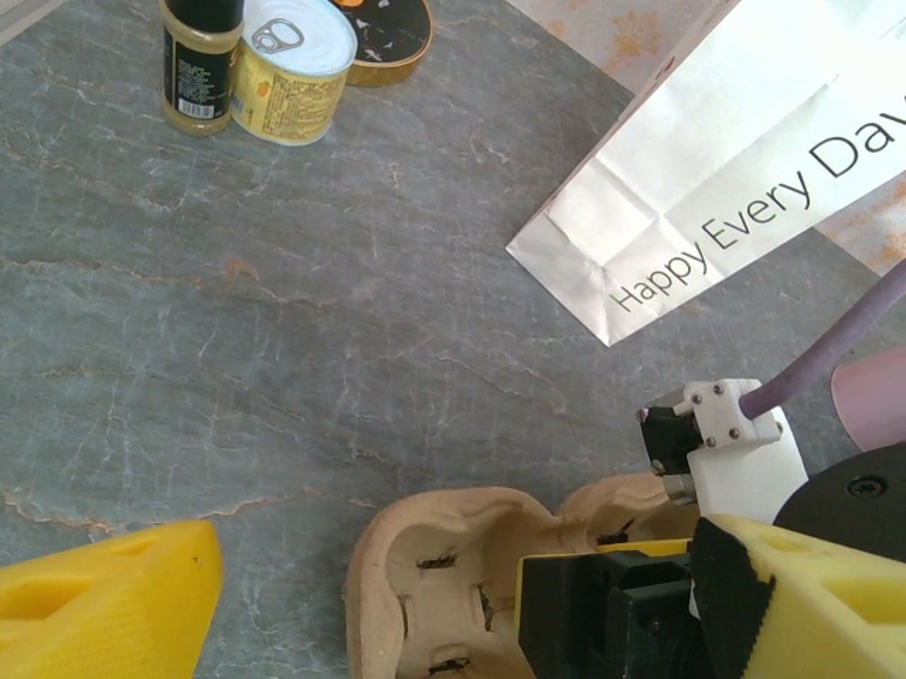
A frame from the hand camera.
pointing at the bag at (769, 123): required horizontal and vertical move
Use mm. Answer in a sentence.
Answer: Centering the claw on the bag at (769, 123) means moving it 155 millimeters to the right and 50 millimeters up.
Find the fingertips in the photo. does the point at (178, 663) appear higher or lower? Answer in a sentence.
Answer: In the photo, the point at (178, 663) appears lower than the fingertips.
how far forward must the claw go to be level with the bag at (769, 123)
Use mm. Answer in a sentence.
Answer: For the fingertips to be even with the bag at (769, 123), the arm must advance 226 millimeters.
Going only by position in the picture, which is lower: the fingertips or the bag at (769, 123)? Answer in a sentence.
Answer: The fingertips are lower in the picture.
